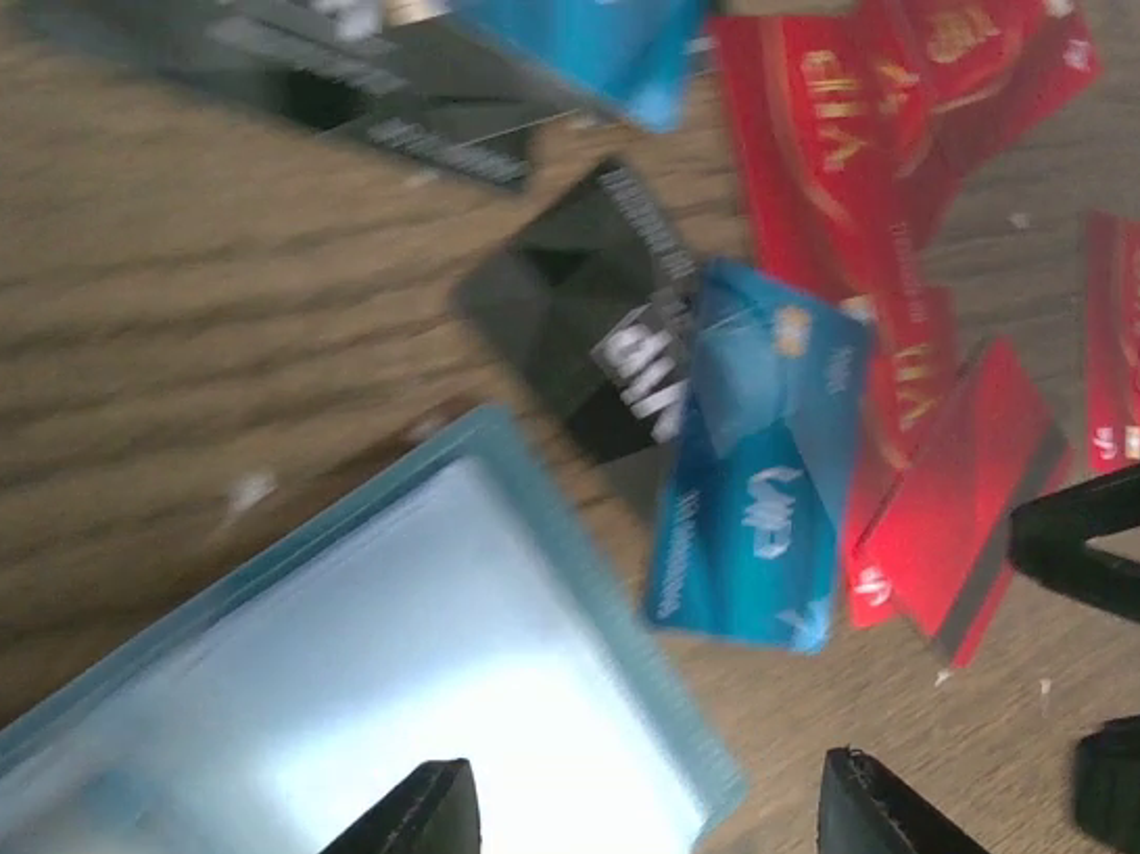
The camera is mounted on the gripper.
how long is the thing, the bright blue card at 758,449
3.4 inches
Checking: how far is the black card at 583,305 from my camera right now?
6.7 inches
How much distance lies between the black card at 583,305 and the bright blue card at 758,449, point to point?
2.1 inches
